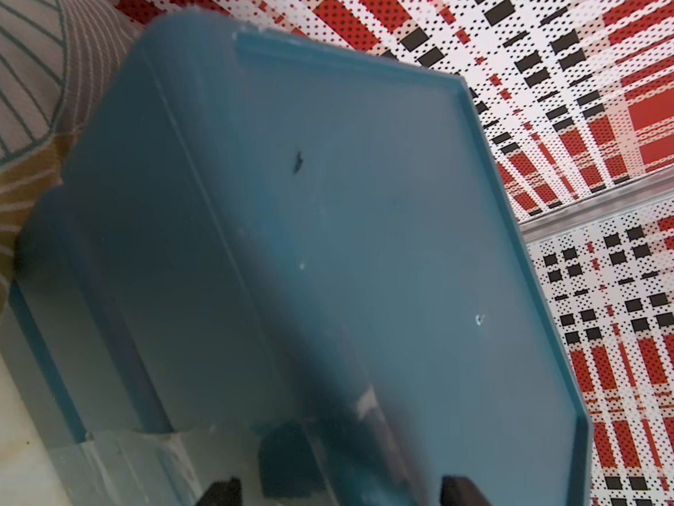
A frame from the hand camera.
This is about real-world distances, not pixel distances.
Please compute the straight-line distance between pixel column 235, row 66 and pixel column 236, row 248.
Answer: 3.6 cm
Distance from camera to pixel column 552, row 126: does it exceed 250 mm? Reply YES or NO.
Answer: YES
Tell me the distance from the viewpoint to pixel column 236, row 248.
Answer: 8.0 cm
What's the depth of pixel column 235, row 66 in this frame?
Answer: 8.5 cm
